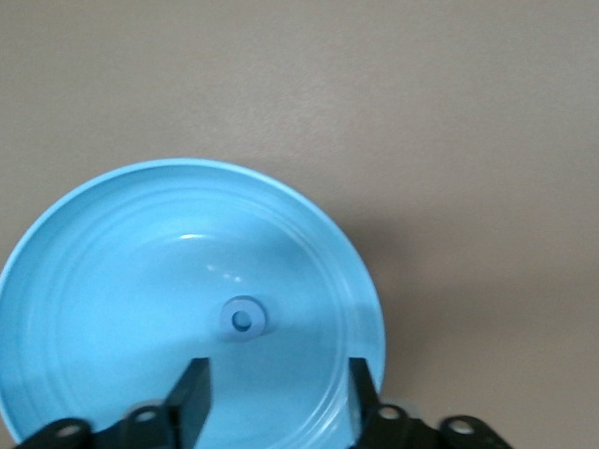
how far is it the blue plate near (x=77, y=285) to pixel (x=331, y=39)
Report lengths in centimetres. 18.5 centimetres
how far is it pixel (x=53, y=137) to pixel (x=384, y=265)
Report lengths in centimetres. 18.9 centimetres
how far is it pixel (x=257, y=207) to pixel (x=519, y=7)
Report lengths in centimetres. 17.6 centimetres
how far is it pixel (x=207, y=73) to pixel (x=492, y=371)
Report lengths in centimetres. 23.3 centimetres
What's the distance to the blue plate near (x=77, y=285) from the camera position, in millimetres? 203 millimetres
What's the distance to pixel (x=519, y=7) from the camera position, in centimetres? 20.7 centimetres
